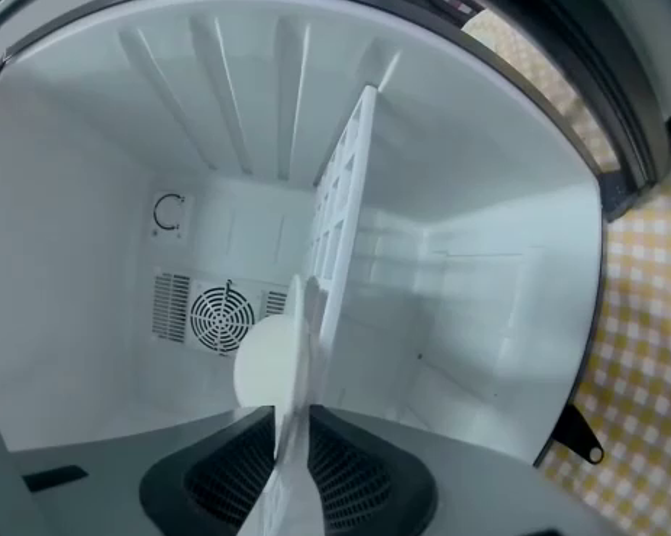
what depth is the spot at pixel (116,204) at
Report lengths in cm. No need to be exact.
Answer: The depth at the spot at pixel (116,204) is 16 cm.
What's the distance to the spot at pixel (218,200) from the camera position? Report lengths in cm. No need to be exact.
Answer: The depth of the spot at pixel (218,200) is 24 cm.
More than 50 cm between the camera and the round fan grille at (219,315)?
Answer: No
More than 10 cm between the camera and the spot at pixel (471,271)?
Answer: Yes
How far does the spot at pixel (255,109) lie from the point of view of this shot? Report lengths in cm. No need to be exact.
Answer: Measured from the camera, the spot at pixel (255,109) is 13 cm away.
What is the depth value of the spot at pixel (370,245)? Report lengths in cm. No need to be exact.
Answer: Relative to the camera, the spot at pixel (370,245) sits at a depth of 28 cm.
